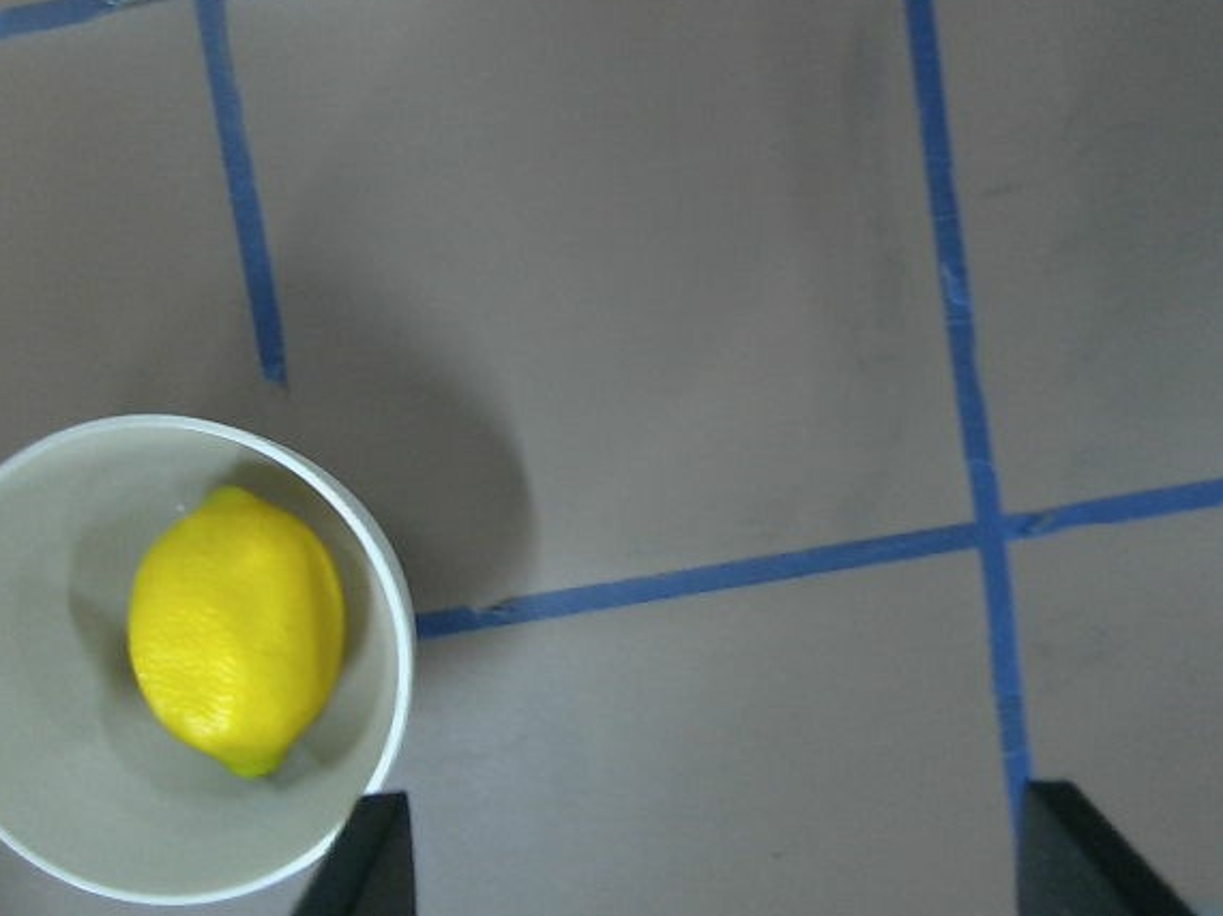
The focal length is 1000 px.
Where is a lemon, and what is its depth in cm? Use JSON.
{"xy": [237, 601], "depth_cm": 31.1}
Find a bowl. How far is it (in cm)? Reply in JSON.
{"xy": [61, 760], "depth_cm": 33.1}
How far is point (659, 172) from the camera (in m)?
0.35
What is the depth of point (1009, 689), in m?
0.37
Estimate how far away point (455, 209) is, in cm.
35.3
